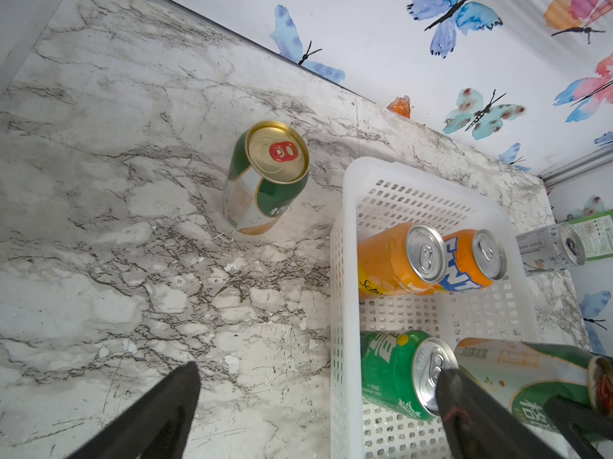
Query: In the camera image, which side of the bright green can at (406, 359), right or left, is the one farther from the gripper?
Result: right
Query: Ranking the objects by how close they appear to the image's bottom edge, closest first, does the bright green can at (406, 359) rank above the orange can at (401, 257)?
Result: yes
Query: If the robot collected items in top-down order as shown in the photo, which of the orange can at (401, 257) or the bright green can at (406, 359) would be collected earlier?
Result: the orange can
Query: Which way should the bright green can at (406, 359) be pushed to move it toward the nearest side edge of the photo, right or left?
Result: right
